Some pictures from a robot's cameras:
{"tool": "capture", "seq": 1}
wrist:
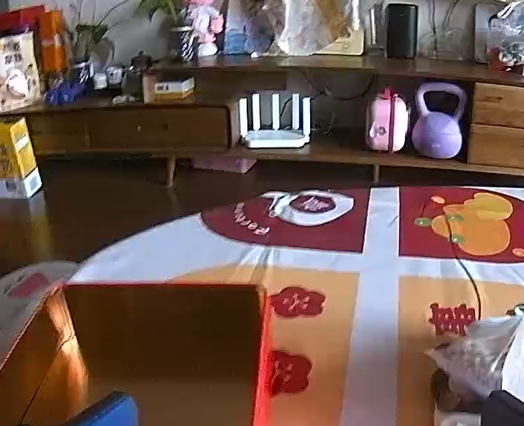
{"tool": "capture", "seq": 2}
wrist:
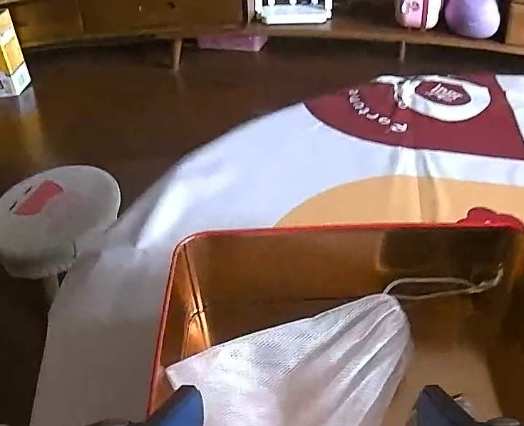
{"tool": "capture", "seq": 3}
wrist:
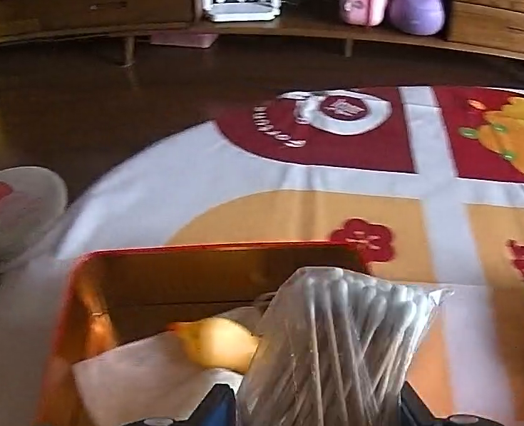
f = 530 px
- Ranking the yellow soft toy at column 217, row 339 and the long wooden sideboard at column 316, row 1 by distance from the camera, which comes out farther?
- The long wooden sideboard sits farther back.
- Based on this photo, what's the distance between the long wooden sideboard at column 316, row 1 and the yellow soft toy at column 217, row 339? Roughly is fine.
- 178 cm or so.
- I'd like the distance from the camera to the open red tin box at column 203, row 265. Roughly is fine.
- Around 33 cm.
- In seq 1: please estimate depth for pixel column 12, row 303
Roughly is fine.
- Depth: 106 cm.
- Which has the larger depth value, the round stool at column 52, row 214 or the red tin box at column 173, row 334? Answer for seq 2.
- The more distant is the round stool.
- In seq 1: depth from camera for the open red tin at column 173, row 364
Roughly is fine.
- 42 cm from the camera.
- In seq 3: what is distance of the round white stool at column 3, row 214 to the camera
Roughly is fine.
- Close to 94 cm.
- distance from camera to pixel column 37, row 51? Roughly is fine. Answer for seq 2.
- 198 cm or so.
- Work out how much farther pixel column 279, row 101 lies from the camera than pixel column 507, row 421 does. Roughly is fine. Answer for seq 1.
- Approximately 187 cm.
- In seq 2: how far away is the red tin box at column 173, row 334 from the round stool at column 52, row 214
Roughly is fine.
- 76 cm or so.
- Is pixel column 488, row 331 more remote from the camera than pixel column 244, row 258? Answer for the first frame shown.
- No
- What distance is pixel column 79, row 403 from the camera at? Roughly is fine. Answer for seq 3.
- Close to 28 cm.
